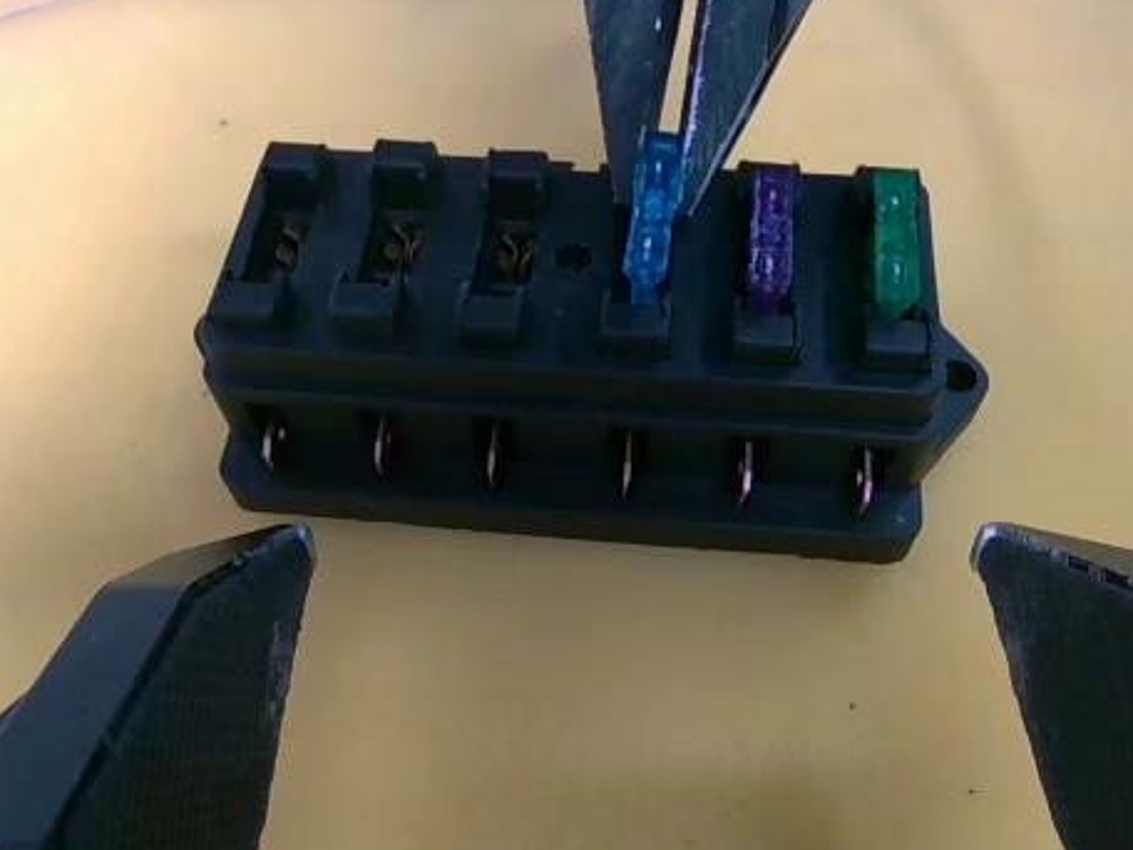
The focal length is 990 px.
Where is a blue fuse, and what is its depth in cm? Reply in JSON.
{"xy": [659, 172], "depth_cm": 11.4}
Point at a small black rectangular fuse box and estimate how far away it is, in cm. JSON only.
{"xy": [428, 346], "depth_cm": 12.1}
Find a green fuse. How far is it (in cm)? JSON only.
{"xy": [895, 239], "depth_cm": 12.0}
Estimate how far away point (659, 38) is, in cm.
11.4
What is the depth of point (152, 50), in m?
0.196
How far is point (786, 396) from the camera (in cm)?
11.8
